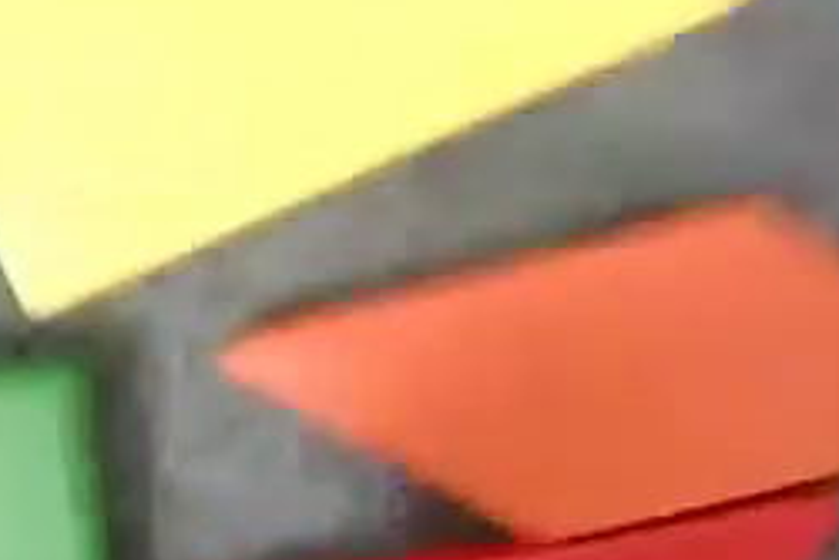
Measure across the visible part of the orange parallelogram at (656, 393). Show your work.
True span ≈ 2.6 cm
Opposite edges: (618, 231), (685, 511)
Apparent span = √((685 - 618)² + (511 - 231)²) = 288 px
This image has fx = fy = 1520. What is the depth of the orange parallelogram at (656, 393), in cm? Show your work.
Depth = focal length · true span / apparent span = 1520 · 2.6 / 288 = 13.7 cm
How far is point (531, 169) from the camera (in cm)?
14.1
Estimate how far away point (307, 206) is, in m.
0.142
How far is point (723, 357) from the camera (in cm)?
13.6
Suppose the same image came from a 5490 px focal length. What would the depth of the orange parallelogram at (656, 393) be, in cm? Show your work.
Depth = focal length · true span / apparent span = 5490 · 2.6 / 288 = 49.6 cm
